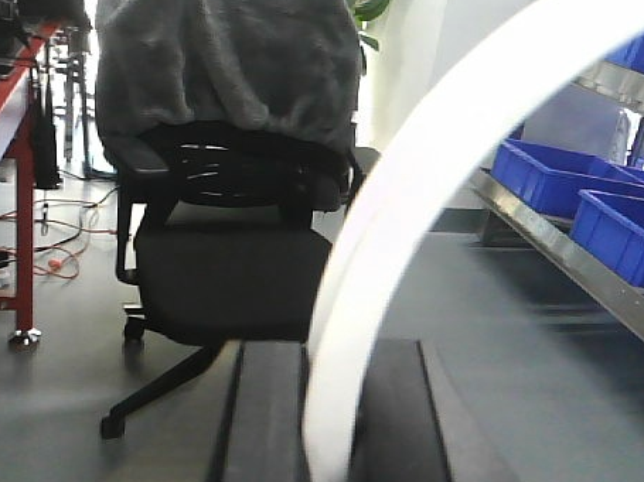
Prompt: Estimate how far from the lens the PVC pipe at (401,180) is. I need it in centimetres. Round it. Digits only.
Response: 8

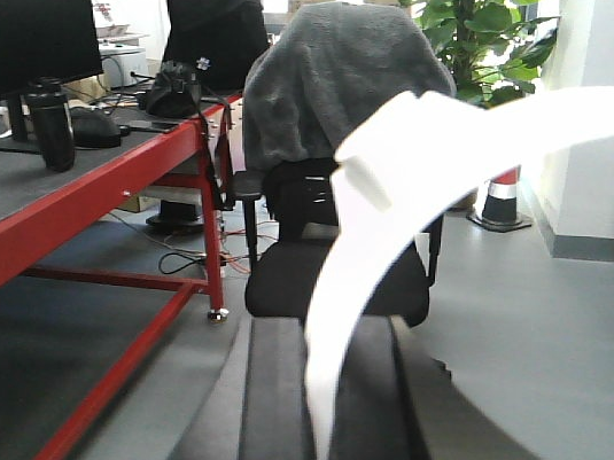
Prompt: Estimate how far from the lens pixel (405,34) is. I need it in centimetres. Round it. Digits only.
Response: 161

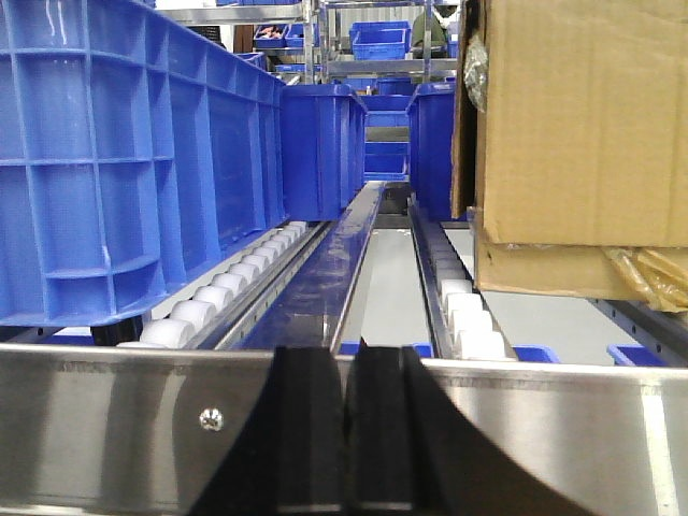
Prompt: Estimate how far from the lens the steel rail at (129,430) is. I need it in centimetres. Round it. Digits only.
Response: 21

